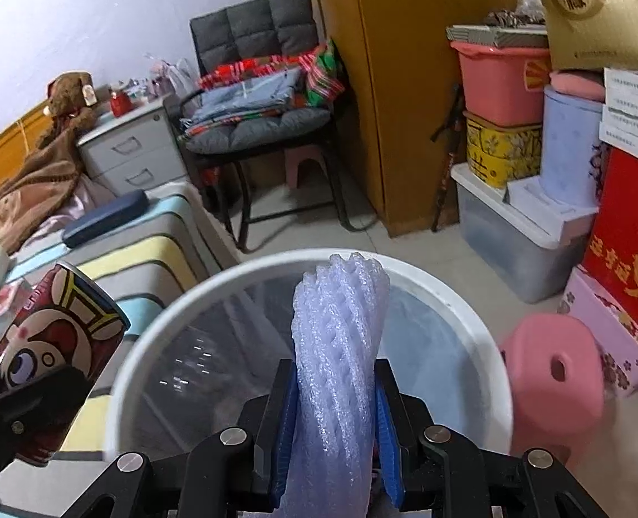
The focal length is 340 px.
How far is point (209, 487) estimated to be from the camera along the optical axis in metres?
0.06

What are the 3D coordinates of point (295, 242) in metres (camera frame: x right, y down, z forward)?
(-0.080, -0.058, 1.192)

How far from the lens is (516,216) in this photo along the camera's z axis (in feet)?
2.27

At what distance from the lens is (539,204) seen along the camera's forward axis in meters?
0.63

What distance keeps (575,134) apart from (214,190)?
4.078ft

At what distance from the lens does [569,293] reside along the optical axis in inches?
25.55

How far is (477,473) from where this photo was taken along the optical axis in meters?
0.06

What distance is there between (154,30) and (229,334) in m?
1.56

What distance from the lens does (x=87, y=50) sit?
3.622 ft

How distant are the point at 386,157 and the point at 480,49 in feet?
1.32

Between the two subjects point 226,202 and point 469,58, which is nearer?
point 469,58

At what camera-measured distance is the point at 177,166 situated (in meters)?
1.14

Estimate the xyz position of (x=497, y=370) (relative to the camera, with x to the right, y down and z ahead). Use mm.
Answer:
(92, 56, 152)

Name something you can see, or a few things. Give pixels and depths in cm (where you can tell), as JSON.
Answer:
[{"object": "bin", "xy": [493, 356], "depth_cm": 16.0}, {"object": "pink stool", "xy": [553, 379], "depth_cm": 44.9}, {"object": "white foam net sleeve", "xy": [337, 363]}, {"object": "can", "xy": [53, 356], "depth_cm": 10.0}]

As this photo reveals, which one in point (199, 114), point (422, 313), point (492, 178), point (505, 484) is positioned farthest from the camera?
point (199, 114)

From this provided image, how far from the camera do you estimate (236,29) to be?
0.93 m

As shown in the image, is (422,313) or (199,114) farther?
(199,114)

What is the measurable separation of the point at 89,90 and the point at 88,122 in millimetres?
143
